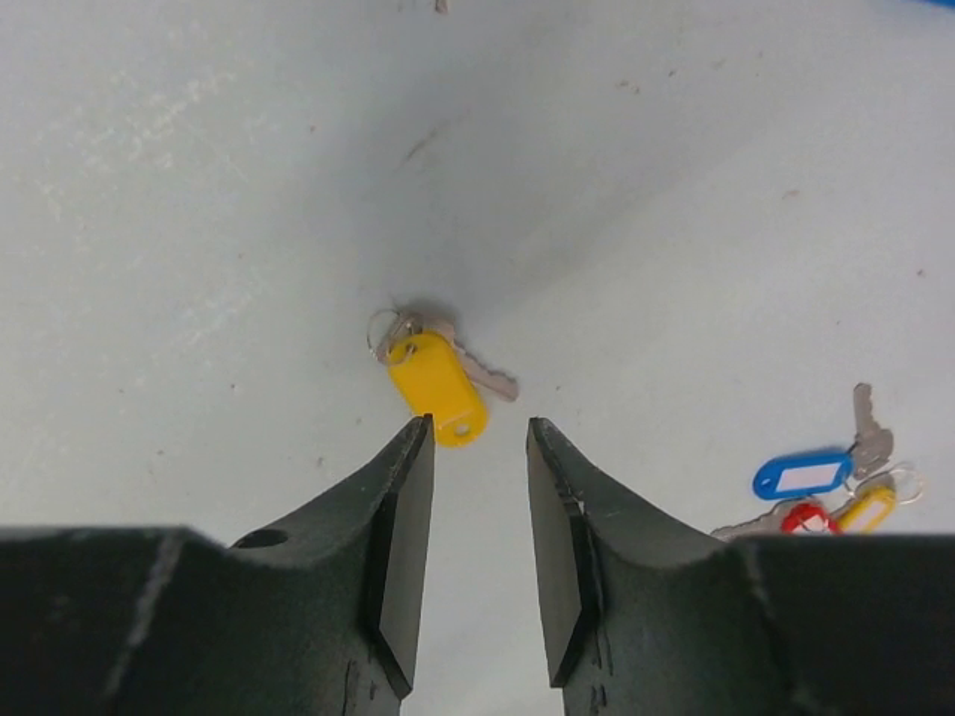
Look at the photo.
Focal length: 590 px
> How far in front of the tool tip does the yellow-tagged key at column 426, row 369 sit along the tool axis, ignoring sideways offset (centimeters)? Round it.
Approximately 3 centimeters.
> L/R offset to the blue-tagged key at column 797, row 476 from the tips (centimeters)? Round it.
I'd say 14 centimeters right.
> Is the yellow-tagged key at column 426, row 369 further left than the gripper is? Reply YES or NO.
YES
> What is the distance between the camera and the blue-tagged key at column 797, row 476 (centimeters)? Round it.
Looks like 26 centimeters.
